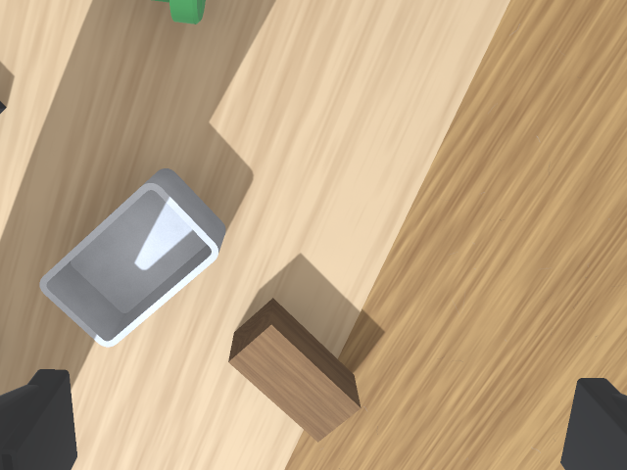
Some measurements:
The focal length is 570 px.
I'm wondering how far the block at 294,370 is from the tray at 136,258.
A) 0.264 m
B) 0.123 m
B
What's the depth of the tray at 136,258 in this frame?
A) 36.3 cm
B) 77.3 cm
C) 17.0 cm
A
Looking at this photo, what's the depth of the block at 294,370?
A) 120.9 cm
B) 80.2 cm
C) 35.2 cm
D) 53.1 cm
C
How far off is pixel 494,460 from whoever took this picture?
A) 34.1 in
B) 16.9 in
B
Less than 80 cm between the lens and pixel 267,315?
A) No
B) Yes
B
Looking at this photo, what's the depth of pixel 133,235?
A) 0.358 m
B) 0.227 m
A
